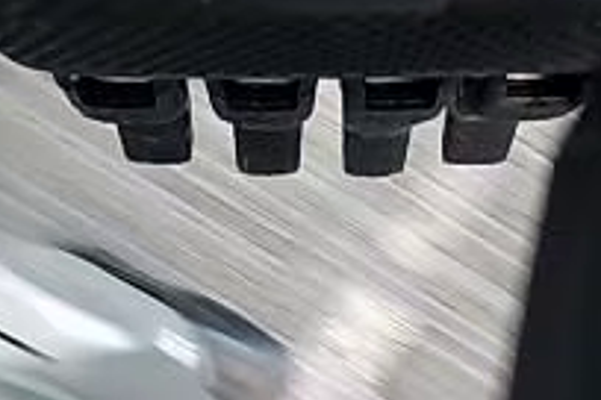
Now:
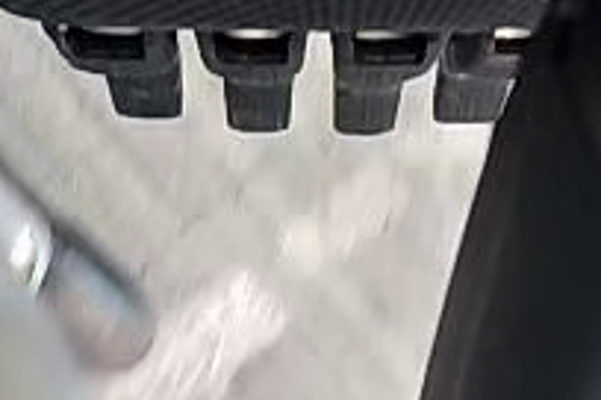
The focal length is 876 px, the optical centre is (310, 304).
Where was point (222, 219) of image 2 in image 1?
[322, 240]
